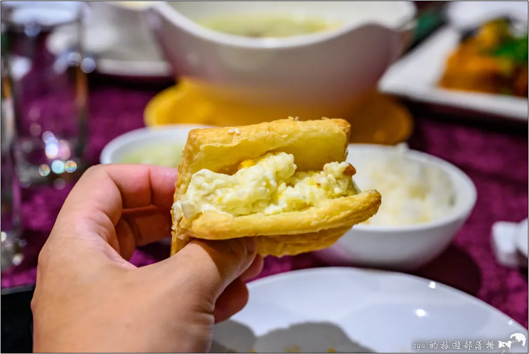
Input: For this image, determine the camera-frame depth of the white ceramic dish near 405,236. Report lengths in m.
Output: Close to 0.450 m.
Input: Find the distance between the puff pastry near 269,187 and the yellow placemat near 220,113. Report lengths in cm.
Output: My estimate is 25.8 cm.
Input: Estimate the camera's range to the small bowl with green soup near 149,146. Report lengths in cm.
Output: 53.4 cm, roughly.
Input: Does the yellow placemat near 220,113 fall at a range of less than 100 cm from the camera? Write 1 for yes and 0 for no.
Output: 1
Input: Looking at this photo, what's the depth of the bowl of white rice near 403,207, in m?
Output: 0.478 m or so.
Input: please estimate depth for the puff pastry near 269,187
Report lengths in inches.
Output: 14.4 in, roughly.
